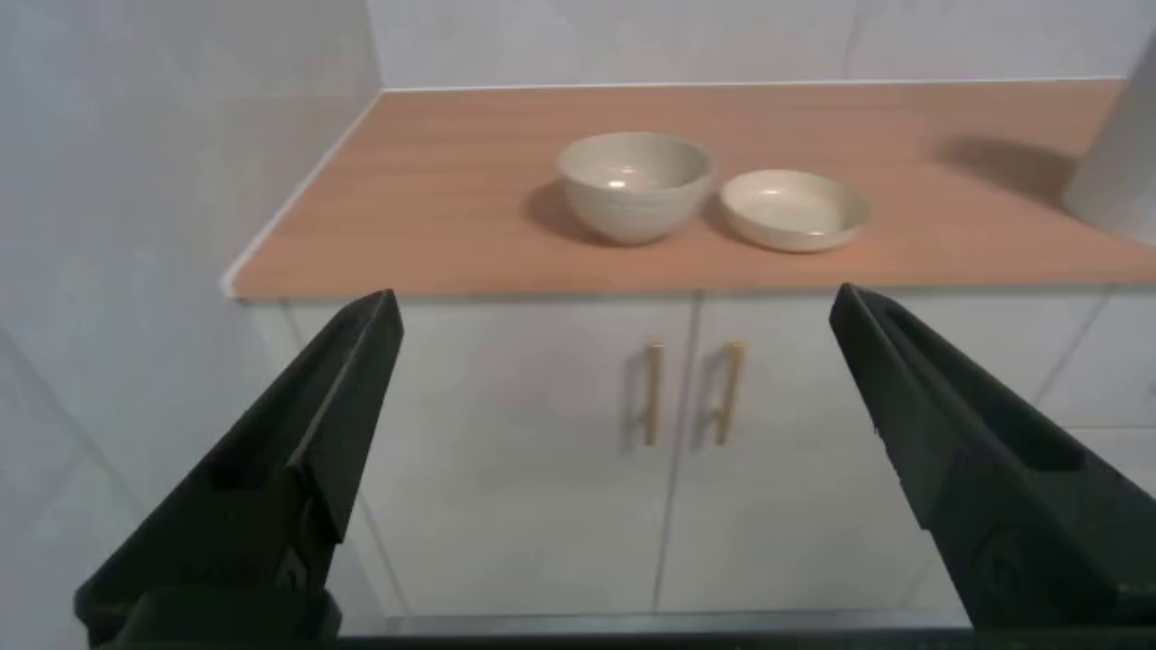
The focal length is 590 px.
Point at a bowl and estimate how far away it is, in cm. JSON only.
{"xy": [636, 174], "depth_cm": 59.7}
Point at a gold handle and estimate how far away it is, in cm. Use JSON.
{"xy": [736, 349], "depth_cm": 57.5}
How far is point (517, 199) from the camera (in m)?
0.631
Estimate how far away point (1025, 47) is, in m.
0.937
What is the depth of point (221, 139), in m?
0.489
